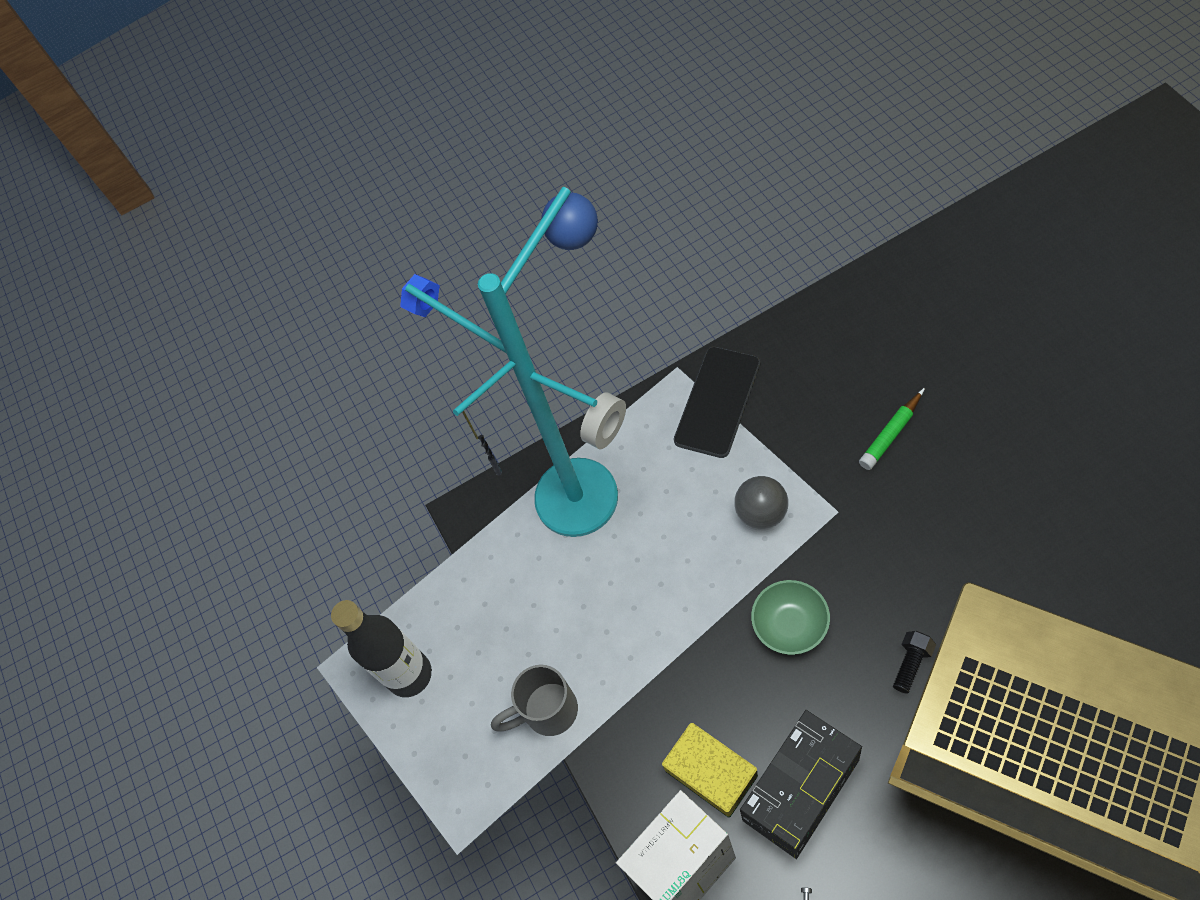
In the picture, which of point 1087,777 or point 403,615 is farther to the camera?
point 403,615

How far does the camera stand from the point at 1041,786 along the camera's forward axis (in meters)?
1.26

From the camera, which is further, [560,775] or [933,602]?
[560,775]

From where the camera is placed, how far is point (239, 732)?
2.12 metres

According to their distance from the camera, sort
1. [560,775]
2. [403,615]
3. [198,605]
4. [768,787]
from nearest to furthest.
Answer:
1. [768,787]
2. [403,615]
3. [560,775]
4. [198,605]

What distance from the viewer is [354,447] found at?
2.36 meters

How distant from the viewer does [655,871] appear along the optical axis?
3.721 feet

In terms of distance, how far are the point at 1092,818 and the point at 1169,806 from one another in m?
0.08

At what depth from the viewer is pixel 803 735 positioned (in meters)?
1.26

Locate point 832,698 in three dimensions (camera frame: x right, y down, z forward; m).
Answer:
(0.271, 0.290, 1.352)

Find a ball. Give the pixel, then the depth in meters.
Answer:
(761,502), 1.407 meters

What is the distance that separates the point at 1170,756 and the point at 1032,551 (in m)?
0.27

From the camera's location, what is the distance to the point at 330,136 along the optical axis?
2762 millimetres

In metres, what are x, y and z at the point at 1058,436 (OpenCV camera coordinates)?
(0.576, -0.017, 1.456)

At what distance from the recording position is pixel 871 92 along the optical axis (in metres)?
2.57

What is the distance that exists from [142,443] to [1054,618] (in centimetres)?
186.4

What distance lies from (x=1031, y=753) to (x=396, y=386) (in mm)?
1519

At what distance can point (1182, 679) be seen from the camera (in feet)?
4.24
